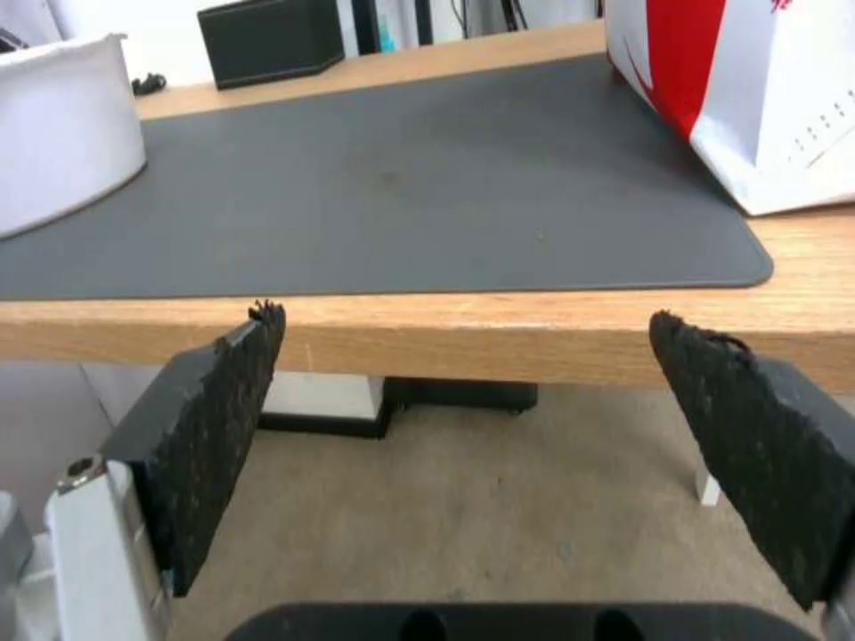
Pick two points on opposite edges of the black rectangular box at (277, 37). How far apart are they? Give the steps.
Physical size ≈ 22.8 cm
Edges: (207, 49), (339, 27)
Size in the image = √((339 - 207)² + (49 - 27)²) = 134 px
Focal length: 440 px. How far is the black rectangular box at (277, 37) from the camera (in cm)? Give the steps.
Depth = focal length · physical size / size in the image = 440 · 22.8 / 134 = 74.9 cm
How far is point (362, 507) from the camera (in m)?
1.111
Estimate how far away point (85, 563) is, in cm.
6.1
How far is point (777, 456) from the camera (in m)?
0.080
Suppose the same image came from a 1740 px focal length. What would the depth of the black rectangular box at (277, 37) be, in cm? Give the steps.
Depth = focal length · physical size / size in the image = 1740 · 22.8 / 134 = 296.1 cm
